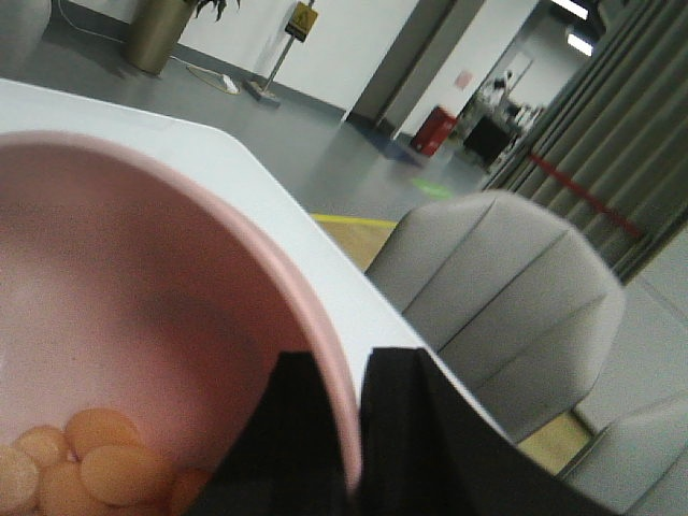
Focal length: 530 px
Input: Tell me the distance from the viewpoint to the surface at (82, 360). No need to be exact.
Output: It's roughly 15 cm from the lens.
Input: closer to camera: the surface at (667, 406) or the surface at (315, 447)?
Output: That would be the surface at (315, 447).
Input: What distance is the surface at (260, 220) from the camera at? No need to be exact.
Output: Roughly 66 cm from the viewpoint.
Input: Please give distance of the surface at (98, 311) from the surface at (315, 447). No need to be exact.
Output: About 9 cm, straight-line.
Input: Does the camera see the surface at (98, 311) at a greater distance than the surface at (372, 441)?
Output: yes
